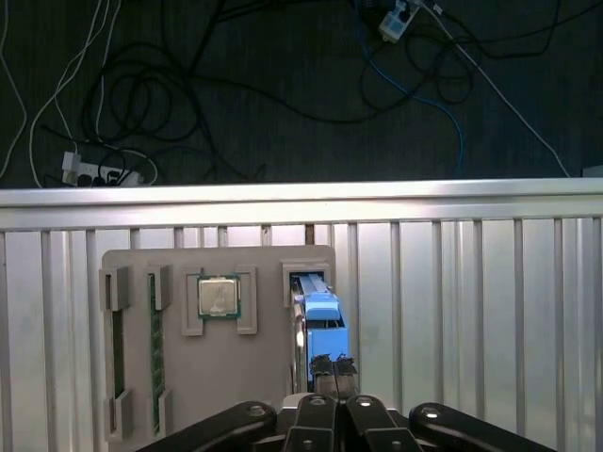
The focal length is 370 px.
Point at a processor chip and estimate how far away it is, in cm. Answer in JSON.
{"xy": [218, 297], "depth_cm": 32.0}
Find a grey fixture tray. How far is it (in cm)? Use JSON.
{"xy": [265, 386], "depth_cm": 33.4}
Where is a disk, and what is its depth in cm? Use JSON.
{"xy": [320, 315], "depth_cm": 18.2}
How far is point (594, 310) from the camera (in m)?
0.355
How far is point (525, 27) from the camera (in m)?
1.181
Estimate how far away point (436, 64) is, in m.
1.174
